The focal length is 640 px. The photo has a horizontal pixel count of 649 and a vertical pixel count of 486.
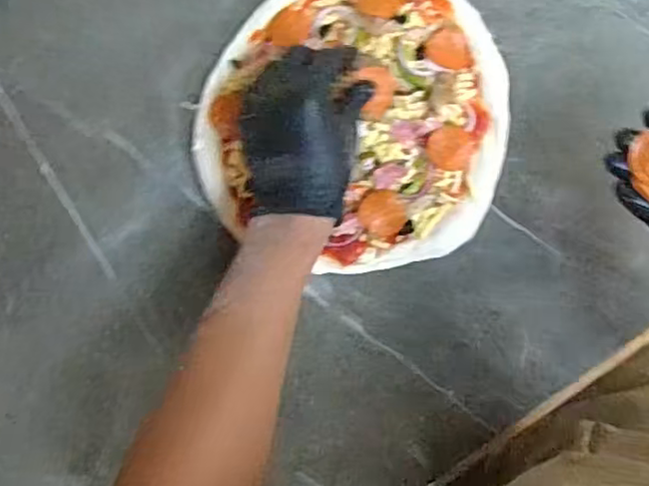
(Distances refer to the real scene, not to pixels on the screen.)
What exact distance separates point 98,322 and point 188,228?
0.119 m

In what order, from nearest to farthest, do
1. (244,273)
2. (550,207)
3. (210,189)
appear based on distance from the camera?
1. (244,273)
2. (550,207)
3. (210,189)

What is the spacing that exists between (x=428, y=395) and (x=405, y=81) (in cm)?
27.4

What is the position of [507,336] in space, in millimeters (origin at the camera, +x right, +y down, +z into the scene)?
(160, 79, 542)

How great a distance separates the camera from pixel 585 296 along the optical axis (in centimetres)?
52.3

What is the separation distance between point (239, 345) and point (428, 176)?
0.702ft

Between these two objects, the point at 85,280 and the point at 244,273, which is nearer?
the point at 244,273

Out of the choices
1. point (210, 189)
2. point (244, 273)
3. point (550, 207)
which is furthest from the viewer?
point (210, 189)

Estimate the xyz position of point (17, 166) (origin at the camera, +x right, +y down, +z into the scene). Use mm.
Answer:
(-283, -77, 645)

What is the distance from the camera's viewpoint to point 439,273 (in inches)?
21.70

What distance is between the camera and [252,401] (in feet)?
1.482

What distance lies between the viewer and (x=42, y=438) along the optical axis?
0.633 meters

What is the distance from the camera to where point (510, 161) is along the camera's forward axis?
1.752 ft

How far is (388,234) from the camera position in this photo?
551 mm

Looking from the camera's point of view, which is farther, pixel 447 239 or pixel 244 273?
pixel 447 239

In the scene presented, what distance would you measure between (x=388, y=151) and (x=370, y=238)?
0.253 ft

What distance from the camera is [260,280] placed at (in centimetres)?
45.9

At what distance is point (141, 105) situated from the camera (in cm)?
62.3

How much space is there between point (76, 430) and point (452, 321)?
35.3 centimetres

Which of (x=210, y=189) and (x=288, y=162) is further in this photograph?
(x=210, y=189)

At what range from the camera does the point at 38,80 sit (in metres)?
0.653

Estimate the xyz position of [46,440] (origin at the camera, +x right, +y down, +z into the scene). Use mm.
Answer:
(-242, 172, 633)

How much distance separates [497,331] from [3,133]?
1.642 ft
